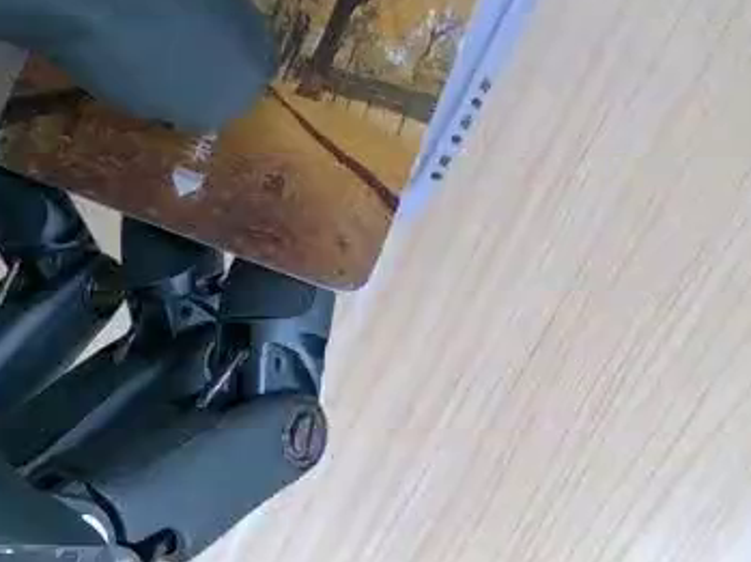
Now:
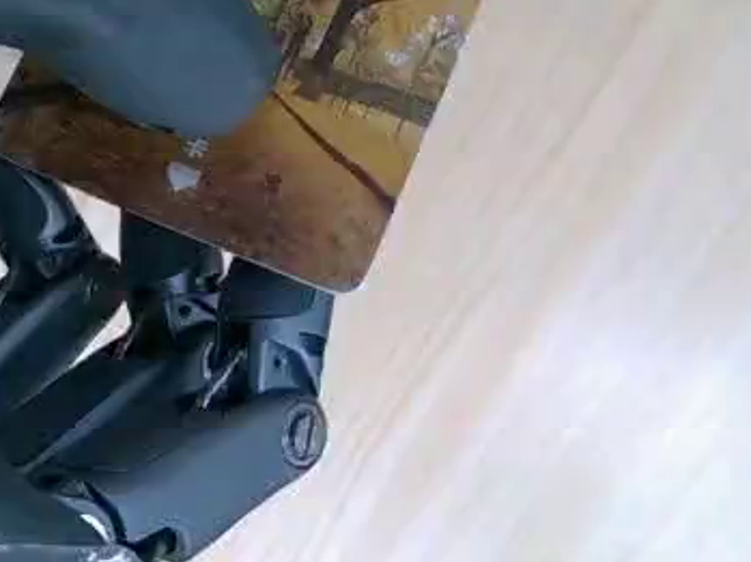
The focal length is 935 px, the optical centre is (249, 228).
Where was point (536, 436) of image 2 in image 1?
out of view
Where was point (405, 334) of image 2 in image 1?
[595, 517]
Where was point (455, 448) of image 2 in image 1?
out of view
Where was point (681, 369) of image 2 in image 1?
out of view
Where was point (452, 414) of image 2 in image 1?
out of view
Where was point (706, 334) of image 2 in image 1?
out of view
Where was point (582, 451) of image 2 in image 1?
out of view
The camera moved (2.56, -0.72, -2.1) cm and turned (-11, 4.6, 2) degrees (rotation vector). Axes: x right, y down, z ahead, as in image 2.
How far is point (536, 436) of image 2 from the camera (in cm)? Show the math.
In image 1: out of view, so can't triangulate
Estimated depth ≈ 33.6 cm
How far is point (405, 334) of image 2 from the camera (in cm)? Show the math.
In image 1: (595, 517)
Lens distortion: small
Corrected for the turn = (595, 517) rotated by (11, -4.6, -2) degrees = (507, 314)
Shift in x = 507 − 405 = 102 px
Pixels from centre = 507 − 249 = 258 px
Depth = (focal length × move right − pixels from centre × move ahead) ÷ shift = (935 × 2.56 − 258 × (-2.1)) ÷ 102 = (2393.6 − (-541.8)) ÷ 102 = 2935.4 ÷ 102 = 28.8 cm
